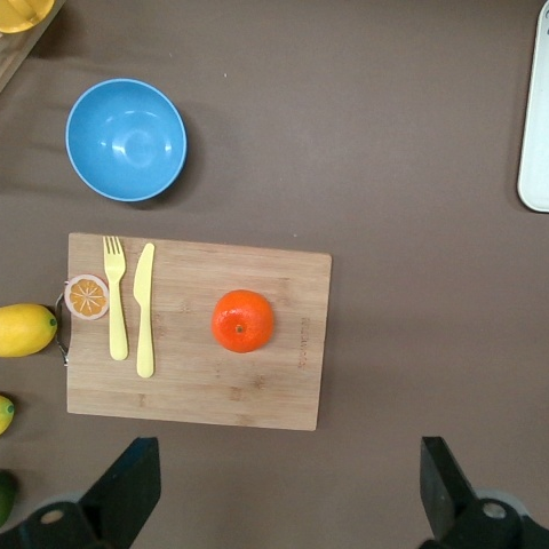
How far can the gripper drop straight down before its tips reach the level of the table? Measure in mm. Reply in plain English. The drop is 418 millimeters.
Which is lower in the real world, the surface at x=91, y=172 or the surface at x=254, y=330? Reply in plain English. The surface at x=91, y=172 is lower.
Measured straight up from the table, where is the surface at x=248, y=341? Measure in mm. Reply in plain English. Its height is 67 millimeters.
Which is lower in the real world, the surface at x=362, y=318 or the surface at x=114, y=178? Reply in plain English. It's the surface at x=362, y=318.
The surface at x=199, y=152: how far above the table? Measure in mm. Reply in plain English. Its height is 0 millimeters.
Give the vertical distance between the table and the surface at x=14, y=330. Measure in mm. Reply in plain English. Its height is 57 millimeters.
